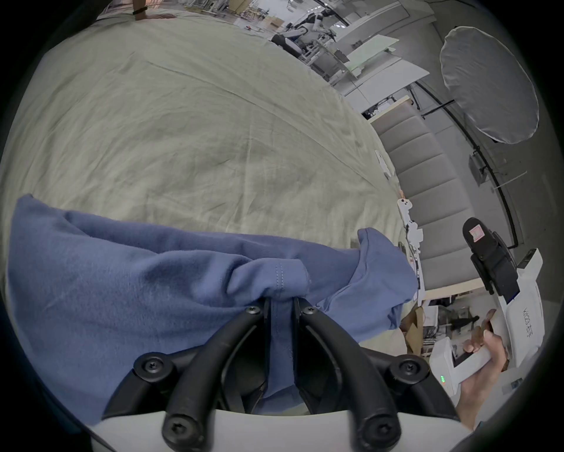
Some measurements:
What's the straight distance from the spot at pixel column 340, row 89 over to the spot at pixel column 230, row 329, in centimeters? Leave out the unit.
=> 433.4
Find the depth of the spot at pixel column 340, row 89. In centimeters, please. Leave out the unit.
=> 277.7
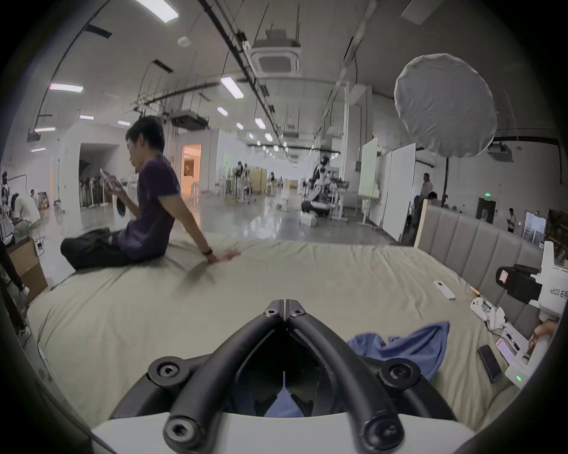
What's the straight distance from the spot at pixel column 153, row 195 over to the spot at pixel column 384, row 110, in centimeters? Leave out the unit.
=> 774.0
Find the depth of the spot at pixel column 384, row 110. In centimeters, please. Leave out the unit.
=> 485.0
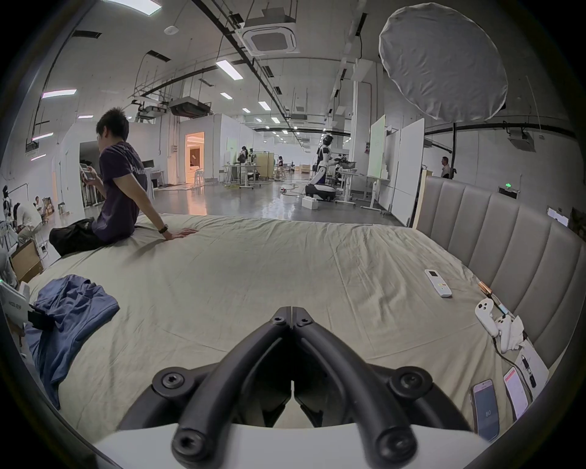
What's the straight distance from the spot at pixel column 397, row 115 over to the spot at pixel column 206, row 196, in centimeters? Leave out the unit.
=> 701.9
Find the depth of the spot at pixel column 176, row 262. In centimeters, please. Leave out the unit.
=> 49.2
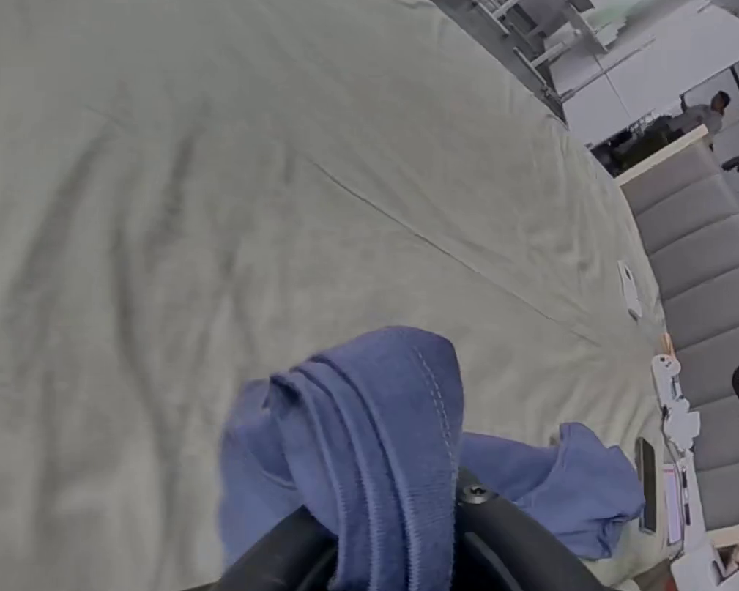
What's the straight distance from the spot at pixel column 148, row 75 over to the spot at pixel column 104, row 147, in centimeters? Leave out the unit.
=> 8.9
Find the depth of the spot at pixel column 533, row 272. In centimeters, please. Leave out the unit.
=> 55.3
